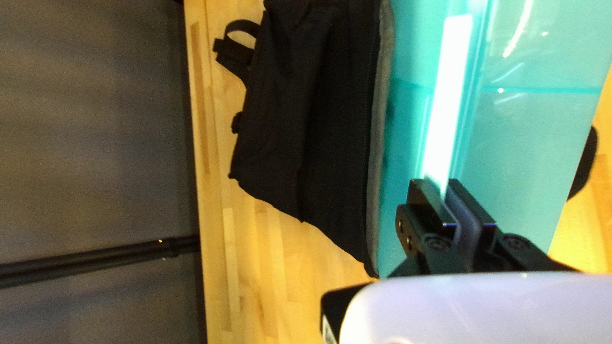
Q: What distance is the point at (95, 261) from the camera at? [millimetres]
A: It's about 675 mm away.
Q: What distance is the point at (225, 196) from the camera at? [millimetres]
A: It's about 648 mm away.
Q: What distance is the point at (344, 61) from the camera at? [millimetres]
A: It's about 383 mm away.
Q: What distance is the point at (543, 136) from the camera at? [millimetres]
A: It's about 177 mm away.
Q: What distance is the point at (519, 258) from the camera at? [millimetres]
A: It's about 107 mm away.
